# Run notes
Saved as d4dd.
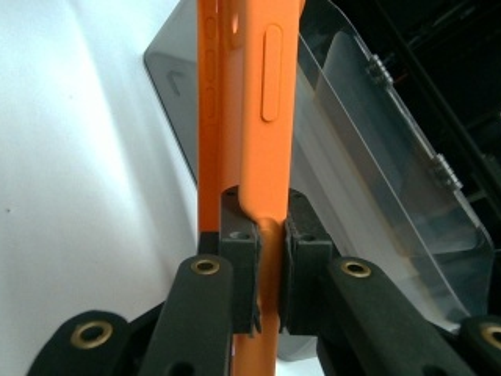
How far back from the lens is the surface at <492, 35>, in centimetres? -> 148.7 centimeters
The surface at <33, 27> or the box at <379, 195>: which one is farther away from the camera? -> the surface at <33, 27>
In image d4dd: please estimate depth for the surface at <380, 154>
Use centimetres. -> 31.5 centimeters
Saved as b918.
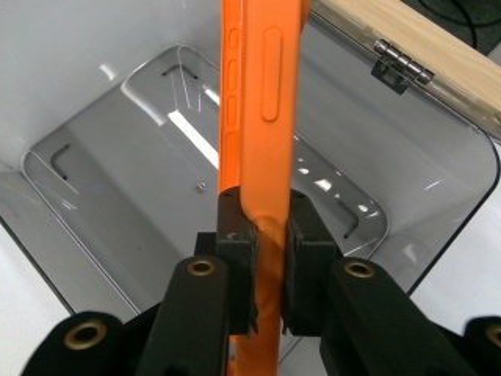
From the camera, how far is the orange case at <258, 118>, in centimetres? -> 7.6 centimeters
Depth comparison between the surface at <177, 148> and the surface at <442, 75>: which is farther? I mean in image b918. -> the surface at <442, 75>
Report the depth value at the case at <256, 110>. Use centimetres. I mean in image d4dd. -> 7.7 centimeters
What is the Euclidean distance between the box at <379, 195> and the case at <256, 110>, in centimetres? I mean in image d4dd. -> 8.8 centimeters
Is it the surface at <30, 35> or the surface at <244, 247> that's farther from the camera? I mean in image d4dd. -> the surface at <30, 35>
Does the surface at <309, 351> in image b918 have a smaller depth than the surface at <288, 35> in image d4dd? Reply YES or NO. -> NO
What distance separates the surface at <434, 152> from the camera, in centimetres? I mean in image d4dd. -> 28.4 centimeters
